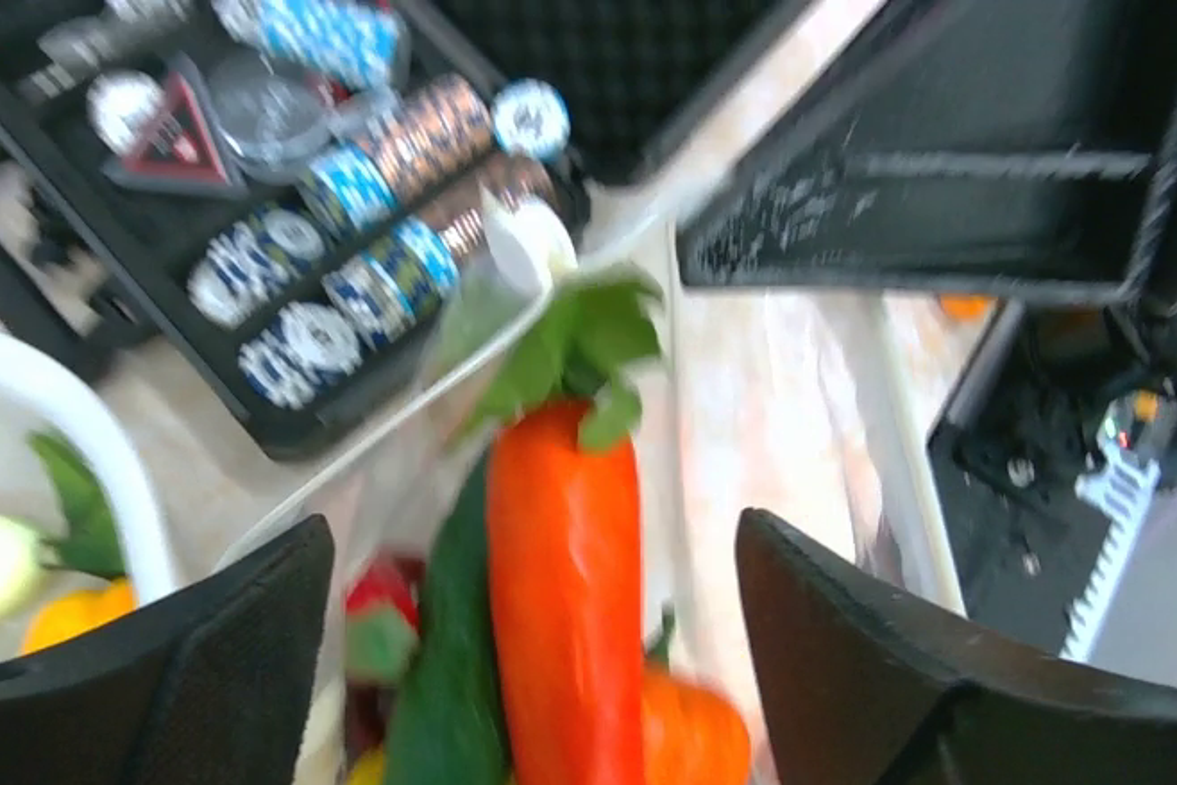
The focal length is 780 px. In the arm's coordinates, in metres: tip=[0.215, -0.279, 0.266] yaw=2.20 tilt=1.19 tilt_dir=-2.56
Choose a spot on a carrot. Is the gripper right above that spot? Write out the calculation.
Carrot: at (560, 508)
Spot straight below the gripper: (538, 529)
Gap right in the picture ≈ 0.003 m
Gap up in the picture ≈ 0.003 m
Picture right, in the arm's axes = (cos(yaw), sin(yaw)) = (cos(2.20), sin(2.20)) = (-0.589, 0.808)
Picture up, in the arm's axes = (-sin(yaw), cos(yaw)) = (-0.808, -0.589)
Move = gap right · picture right + gap up · picture up = 0.003 · (-0.589, 0.808) + 0.003 · (-0.808, -0.589) = (-0.004, 0.001) m
Goal = tip + move = (0.215, -0.279) + (-0.004, 0.001) = (0.211, -0.278) m
Length of the move = √((-0.004)² + 0.001²) = 0.004 m
Lined up (within 0.02 m)? 0.004 < 0.02, so yes
